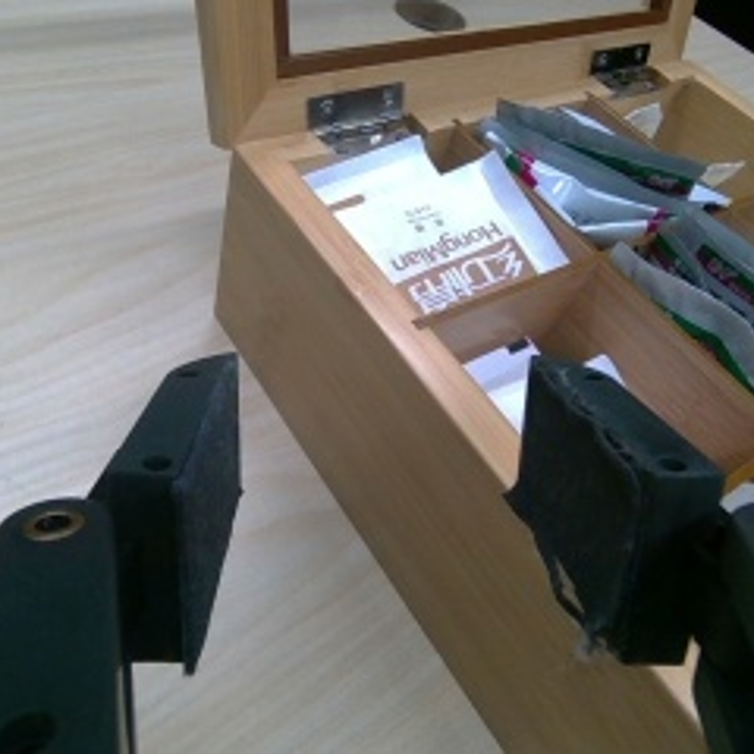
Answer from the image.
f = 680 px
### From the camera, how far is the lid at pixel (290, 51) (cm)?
19.9 cm

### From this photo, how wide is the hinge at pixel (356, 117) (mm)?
19 mm

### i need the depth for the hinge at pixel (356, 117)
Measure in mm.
219 mm

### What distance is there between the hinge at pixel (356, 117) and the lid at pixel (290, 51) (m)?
0.031 m

